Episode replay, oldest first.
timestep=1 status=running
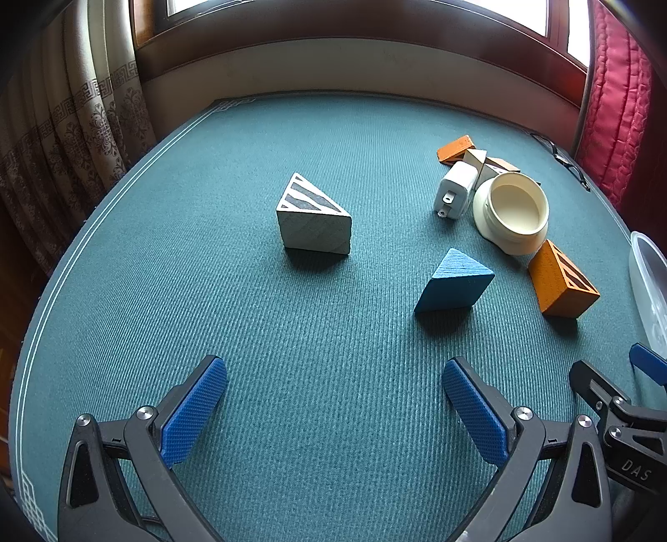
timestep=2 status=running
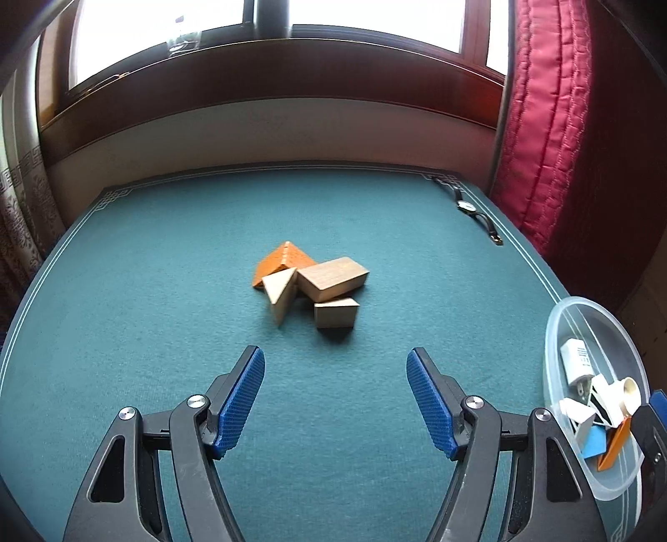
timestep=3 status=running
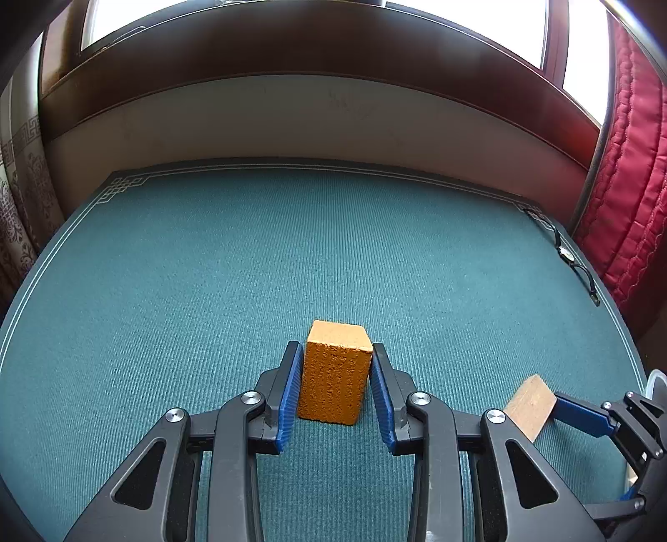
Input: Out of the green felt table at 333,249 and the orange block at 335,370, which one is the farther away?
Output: The green felt table.
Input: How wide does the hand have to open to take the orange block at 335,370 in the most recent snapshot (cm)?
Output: 2.8 cm.
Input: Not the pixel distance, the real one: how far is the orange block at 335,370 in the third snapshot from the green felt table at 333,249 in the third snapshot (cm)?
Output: 10.8 cm.
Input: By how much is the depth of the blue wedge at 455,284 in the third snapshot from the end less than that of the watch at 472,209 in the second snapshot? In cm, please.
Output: 22.8 cm.
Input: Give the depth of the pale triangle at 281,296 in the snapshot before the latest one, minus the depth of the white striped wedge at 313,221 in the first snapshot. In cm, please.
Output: 4.2 cm.
